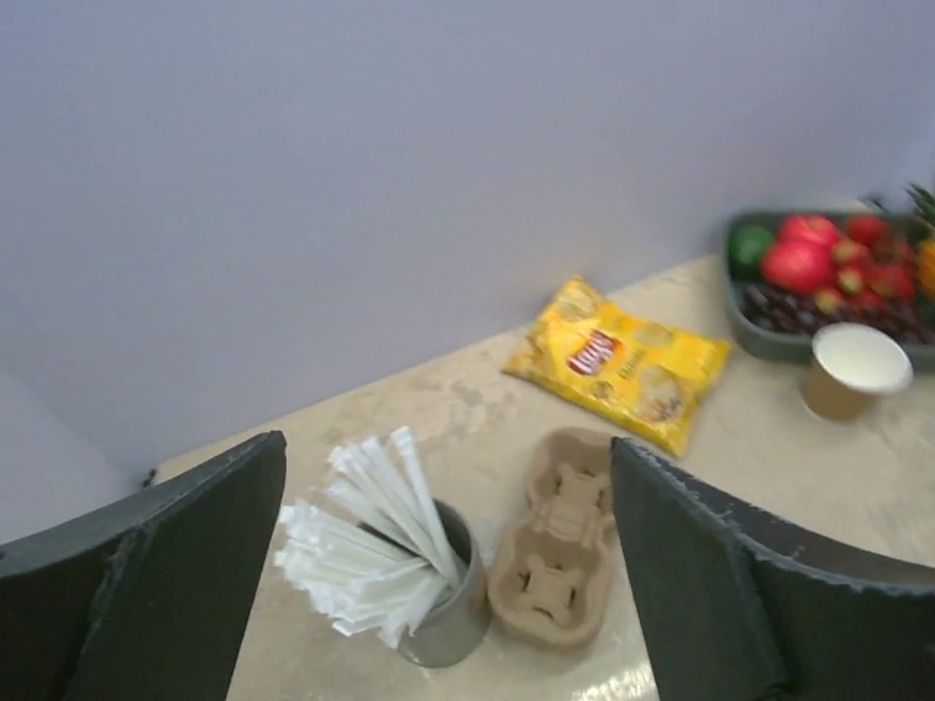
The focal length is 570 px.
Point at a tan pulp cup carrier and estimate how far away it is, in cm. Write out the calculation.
Location: (552, 565)
Edges: (536, 643), (583, 429)
Apparent size = √((583 − 536)² + (643 − 429)²) = 219 px
Actual size ≈ 21.5 cm
Depth = focal length × actual size / apparent size = 570 × 21.5 / 219 = 56.0 cm
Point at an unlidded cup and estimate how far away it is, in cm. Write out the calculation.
Location: (862, 365)
Edges: (824, 329), (872, 404)
Apparent size = √((872 − 824)² + (404 − 329)²) = 89 px
Actual size ≈ 9.2 cm
Depth = focal length × actual size / apparent size = 570 × 9.2 / 89 = 58.9 cm
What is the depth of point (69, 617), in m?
0.068
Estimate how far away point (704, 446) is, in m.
0.653
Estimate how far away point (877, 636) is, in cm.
5.2
